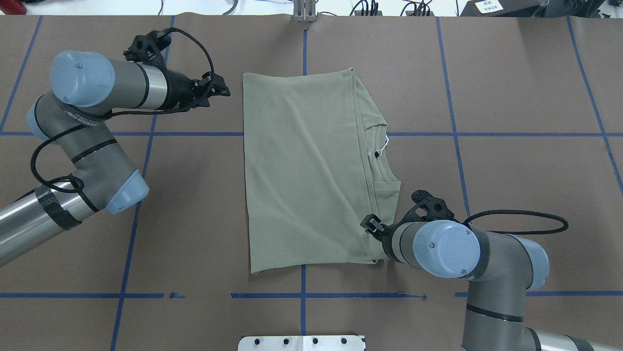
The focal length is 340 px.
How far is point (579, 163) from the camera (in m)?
0.881
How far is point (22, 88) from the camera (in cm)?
93.4
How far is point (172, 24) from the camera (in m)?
1.017
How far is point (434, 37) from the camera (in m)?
1.021
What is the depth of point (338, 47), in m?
1.000
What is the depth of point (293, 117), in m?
0.897
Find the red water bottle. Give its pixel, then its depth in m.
(9, 7), 1.121 m
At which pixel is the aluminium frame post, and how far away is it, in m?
(303, 10), 0.991 m
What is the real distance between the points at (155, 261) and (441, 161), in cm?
73.7
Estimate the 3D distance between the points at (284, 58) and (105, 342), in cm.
81.8
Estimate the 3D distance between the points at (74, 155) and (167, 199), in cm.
30.2
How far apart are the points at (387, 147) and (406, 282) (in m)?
0.338
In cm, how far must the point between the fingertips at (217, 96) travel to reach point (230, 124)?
14.0
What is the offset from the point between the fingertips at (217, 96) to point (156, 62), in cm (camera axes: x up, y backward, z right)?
2.9, 14.7, -7.1
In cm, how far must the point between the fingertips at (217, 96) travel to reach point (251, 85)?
18.1
